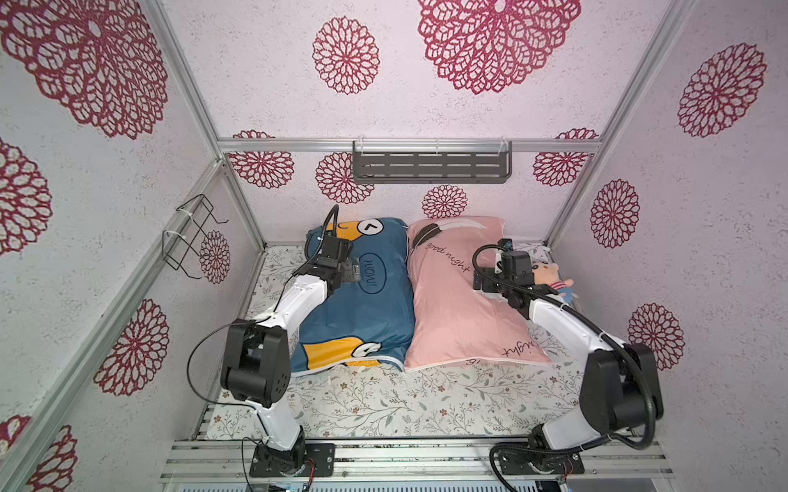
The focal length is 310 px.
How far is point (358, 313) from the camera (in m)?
0.93
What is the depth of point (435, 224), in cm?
112.7
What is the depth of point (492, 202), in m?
1.15
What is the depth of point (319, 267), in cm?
69.9
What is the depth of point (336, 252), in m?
0.72
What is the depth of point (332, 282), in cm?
67.9
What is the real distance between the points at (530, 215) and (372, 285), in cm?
68.7
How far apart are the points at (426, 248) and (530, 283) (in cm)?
41.4
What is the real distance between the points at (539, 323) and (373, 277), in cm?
55.9
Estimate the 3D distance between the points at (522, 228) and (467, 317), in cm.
58.2
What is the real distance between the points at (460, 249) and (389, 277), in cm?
25.5
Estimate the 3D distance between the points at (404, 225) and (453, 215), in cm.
19.9
